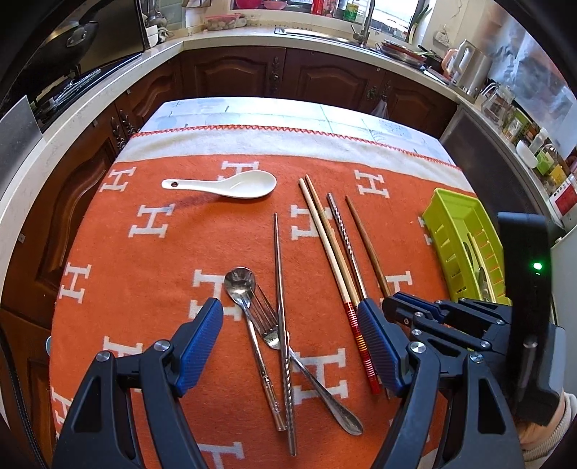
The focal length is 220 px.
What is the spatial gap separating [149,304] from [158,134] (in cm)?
27.3

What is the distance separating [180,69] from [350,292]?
83.0 centimetres

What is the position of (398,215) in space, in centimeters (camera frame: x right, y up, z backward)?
(14.2, 3.8, -25.7)

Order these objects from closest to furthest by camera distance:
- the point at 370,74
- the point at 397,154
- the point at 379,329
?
the point at 379,329 < the point at 397,154 < the point at 370,74

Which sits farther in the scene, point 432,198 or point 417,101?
point 417,101

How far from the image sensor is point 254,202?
0.769ft

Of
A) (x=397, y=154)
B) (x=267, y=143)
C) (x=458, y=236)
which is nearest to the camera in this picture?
(x=458, y=236)

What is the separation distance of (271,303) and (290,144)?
8.81 inches

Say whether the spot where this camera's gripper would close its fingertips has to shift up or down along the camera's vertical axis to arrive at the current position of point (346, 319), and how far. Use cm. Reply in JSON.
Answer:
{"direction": "down", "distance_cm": 3.1}

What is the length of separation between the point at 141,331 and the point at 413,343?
0.20 metres

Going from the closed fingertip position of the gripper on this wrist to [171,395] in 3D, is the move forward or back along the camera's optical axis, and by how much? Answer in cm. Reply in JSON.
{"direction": "back", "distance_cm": 7.9}

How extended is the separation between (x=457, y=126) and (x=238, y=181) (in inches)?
37.90

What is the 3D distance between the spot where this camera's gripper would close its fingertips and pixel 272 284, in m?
0.06

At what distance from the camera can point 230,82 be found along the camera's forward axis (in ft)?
1.98

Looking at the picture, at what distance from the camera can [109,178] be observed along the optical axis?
0.743 ft

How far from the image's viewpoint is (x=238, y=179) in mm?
238

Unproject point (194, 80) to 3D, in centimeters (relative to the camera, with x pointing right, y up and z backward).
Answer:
(-32.7, 57.8, -57.4)

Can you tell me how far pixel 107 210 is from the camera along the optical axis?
0.20 m

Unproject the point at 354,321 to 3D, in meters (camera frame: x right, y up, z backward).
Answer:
(0.058, -0.066, -0.179)

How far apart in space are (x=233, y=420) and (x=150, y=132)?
1.321ft

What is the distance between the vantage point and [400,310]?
16.5 cm

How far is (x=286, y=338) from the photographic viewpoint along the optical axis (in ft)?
0.55

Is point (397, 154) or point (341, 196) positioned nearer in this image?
point (341, 196)

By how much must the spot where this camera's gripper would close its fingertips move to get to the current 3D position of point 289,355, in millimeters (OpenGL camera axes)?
(2, -52, -29)

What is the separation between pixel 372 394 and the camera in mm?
151

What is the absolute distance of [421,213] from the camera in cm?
26.9
